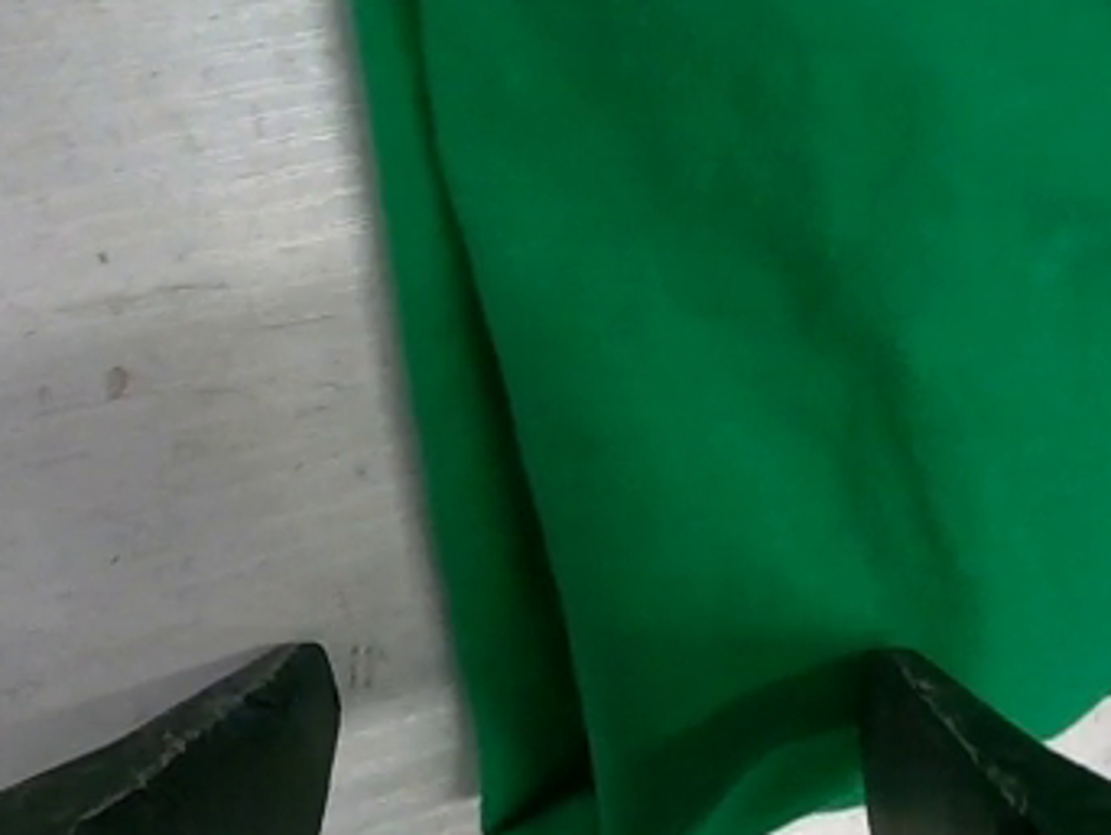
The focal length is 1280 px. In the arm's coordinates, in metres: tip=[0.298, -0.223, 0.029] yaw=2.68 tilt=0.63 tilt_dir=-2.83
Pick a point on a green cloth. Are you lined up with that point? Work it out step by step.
Green cloth: at (1008, 209)
Where the gripper would land if it went straight down: (589, 675)
Gap right in the picture: about 0.049 m
Gap up in the picture: about 0.051 m
Picture right, in the arm's axes = (cos(yaw), sin(yaw)) = (cos(2.68), sin(2.68)) = (-0.895, 0.445)
Picture up, in the arm's axes = (-sin(yaw), cos(yaw)) = (-0.445, -0.895)
Move = gap right * picture right + gap up * picture up = 0.049 * (-0.895, 0.445) + 0.051 * (-0.445, -0.895) = (-0.067, -0.024) m
Goal = tip + move = (0.298, -0.223) + (-0.067, -0.024) = (0.231, -0.247) m
Length of the move = sqrt((-0.067)^2 + (-0.024)^2) = 0.071 m
Lined up (within 0.02 m)? 0.071 >= 0.02, so no
